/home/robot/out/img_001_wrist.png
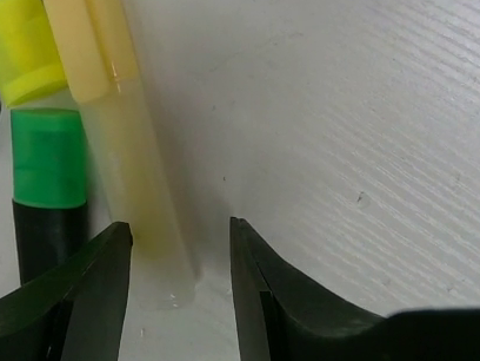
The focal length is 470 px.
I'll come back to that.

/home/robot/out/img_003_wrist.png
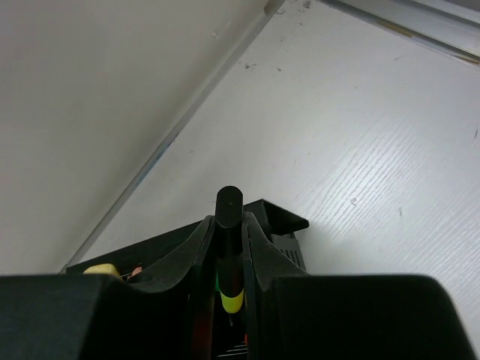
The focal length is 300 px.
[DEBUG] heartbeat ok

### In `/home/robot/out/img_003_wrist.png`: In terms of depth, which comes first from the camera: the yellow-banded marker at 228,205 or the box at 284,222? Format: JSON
{"estimate": "yellow-banded marker"}

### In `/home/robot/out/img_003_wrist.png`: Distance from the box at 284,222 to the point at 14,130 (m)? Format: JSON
{"estimate_m": 0.276}

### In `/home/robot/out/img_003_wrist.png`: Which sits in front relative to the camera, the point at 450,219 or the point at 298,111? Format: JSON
{"estimate": "point at 450,219"}

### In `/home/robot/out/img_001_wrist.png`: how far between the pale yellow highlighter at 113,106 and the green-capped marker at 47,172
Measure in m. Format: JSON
{"estimate_m": 0.032}

